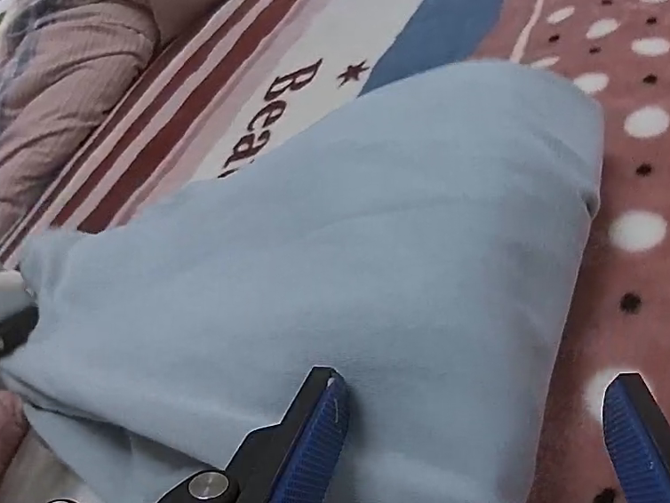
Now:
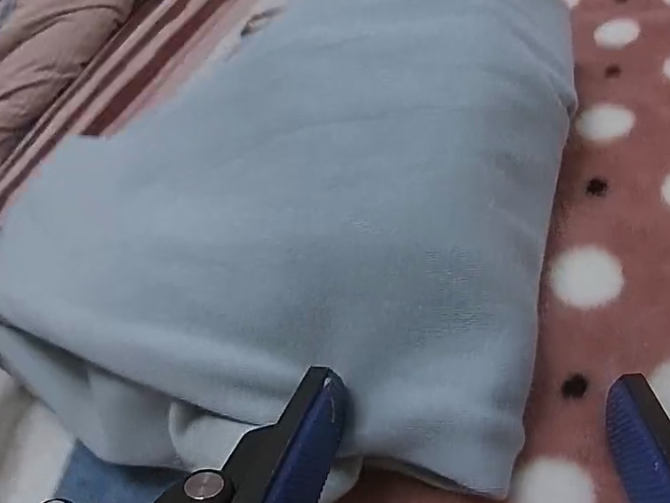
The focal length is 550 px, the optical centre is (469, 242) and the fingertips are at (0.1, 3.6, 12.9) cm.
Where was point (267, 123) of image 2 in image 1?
[293, 217]
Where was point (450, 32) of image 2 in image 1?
[475, 135]
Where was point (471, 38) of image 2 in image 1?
[494, 139]
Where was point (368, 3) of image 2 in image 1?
[398, 111]
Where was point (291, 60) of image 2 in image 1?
[323, 162]
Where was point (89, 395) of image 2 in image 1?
[129, 466]
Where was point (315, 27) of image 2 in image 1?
[346, 132]
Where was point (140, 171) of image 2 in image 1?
[171, 253]
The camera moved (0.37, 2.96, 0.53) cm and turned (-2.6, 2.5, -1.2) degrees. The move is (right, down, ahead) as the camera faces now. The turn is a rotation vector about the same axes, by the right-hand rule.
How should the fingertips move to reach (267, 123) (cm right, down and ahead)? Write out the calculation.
In image 1: (293, 217)
Lens distortion: too large to triangulate
Depth by eye ≈ 15.5 cm
Right of the camera ≈ -6.1 cm
Down from the camera ≈ -3.6 cm
Offset = (right, down, depth) - fingertips = (-6.1, -3.6, 15.5) - (0.1, 3.6, 12.9) = (-6.2, -7.2, 2.6) cm
Between the fingers? no
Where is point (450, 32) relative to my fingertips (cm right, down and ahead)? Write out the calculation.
In image 1: (475, 135)
Lens distortion: too large to triangulate
Depth by eye ≈ 15.1 cm
Right of the camera ≈ -0.6 cm
Down from the camera ≈ -6.1 cm
Offset = (right, down, depth) - fingertips = (-0.6, -6.1, 15.1) - (0.1, 3.6, 12.9) = (-0.7, -9.7, 2.2) cm
Between the fingers? no
